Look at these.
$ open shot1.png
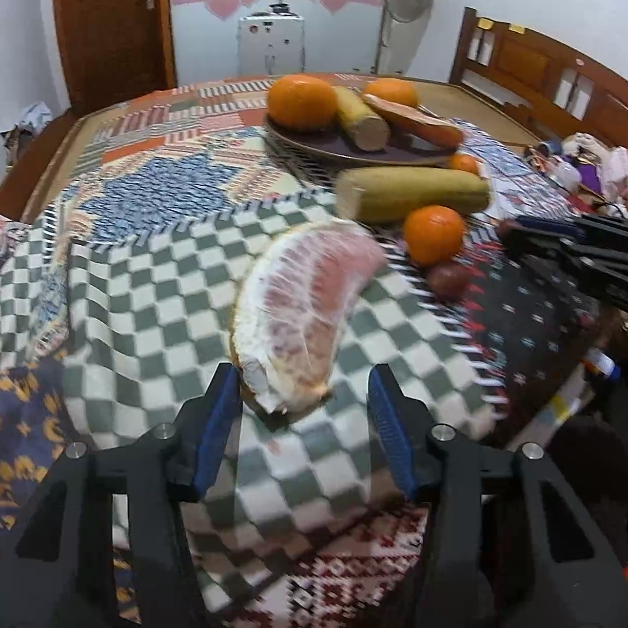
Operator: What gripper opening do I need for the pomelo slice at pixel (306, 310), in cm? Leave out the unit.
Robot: 5.0
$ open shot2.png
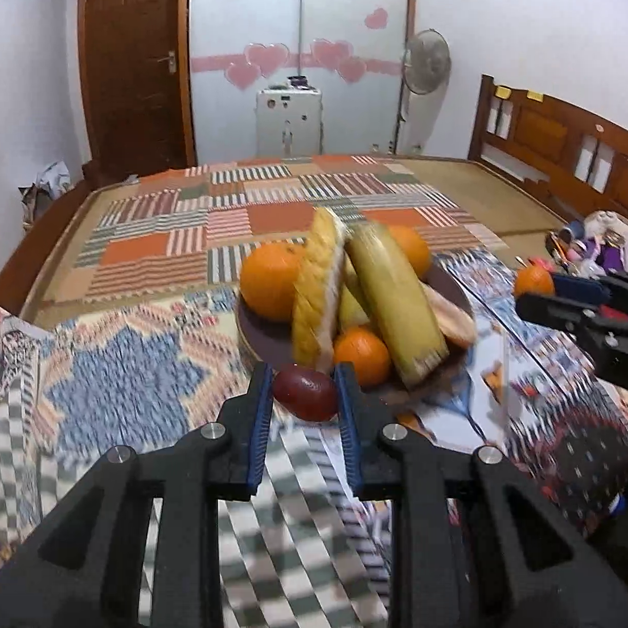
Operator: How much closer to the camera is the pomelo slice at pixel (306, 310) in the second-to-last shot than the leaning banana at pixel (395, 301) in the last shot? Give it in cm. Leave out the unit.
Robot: 5.4
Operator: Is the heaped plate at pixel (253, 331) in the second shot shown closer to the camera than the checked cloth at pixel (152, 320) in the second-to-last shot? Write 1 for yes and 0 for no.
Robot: 0
